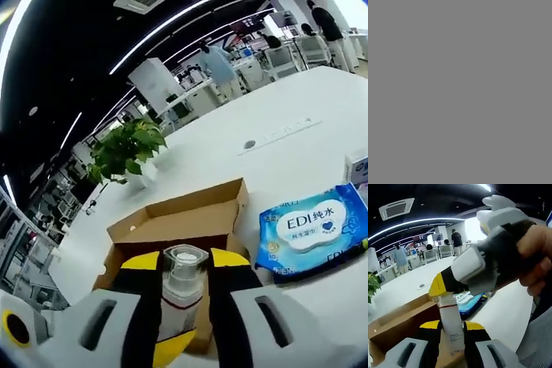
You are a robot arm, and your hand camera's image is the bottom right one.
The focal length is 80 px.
The scene depth at the white bottle at (450,316) is 0.10m.
The scene depth at the spot at pixel (478,230) is 4.19m.
The scene depth at the spot at pixel (462,309) is 0.24m.
The scene depth at the spot at pixel (417,321) is 0.18m.
The scene depth at the spot at pixel (510,289) is 0.36m.
The scene depth at the spot at pixel (441,242) is 3.51m.
